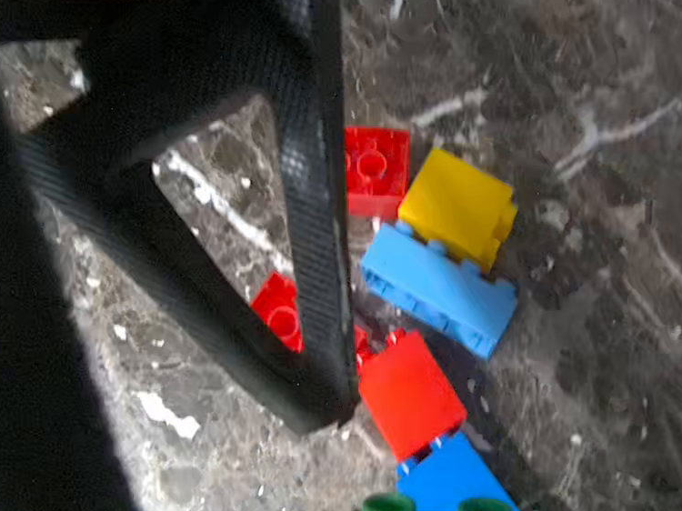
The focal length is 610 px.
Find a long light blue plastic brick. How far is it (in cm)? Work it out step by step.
Pixel: (438, 288)
Endpoints: (370, 246), (507, 326)
Size in pixels = √((507 − 370)² + (326 − 246)²) = 159 px
True size ≈ 6.3 cm
Distance from the camera = focal length × true size / size in pixels = 610 × 6.3 / 159 = 24.2 cm
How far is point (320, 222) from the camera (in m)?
0.11
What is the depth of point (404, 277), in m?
0.25
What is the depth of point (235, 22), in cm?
10.2
